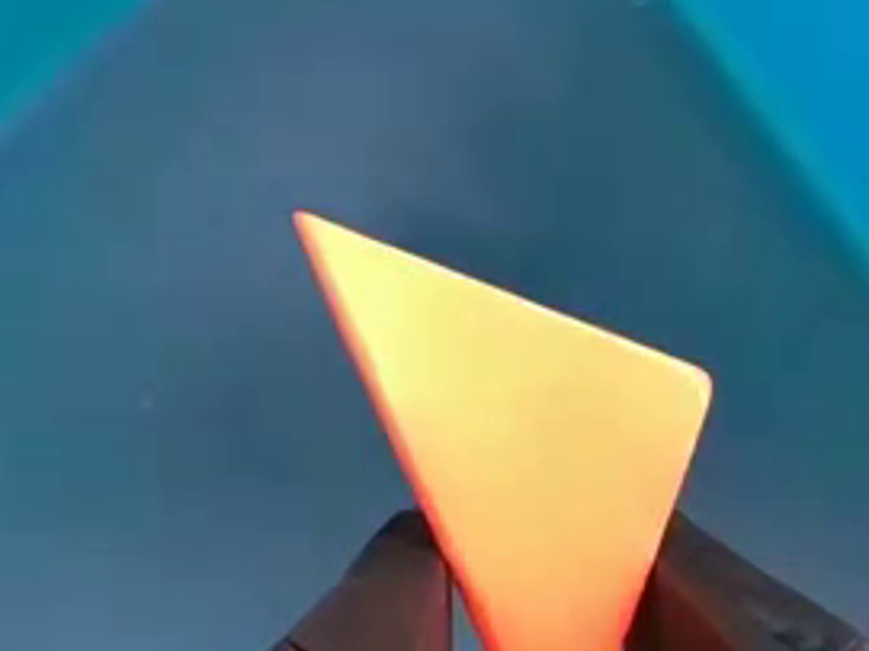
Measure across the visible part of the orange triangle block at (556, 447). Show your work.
True size ≈ 3.0 cm
Edges: (424, 508), (707, 379)
Size in pixels = √((707 - 424)² + (508 - 379)²) = 311 px
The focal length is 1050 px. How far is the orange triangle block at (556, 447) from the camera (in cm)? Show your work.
Depth = focal length × true size / size in pixels = 1050 × 3.0 / 311 = 10.1 cm
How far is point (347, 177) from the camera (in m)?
0.135
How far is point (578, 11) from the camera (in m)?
0.130
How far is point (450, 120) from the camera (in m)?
0.133
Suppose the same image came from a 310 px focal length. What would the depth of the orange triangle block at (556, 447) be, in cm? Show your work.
Depth = focal length × true size / size in pixels = 310 × 3.0 / 311 = 3.0 cm
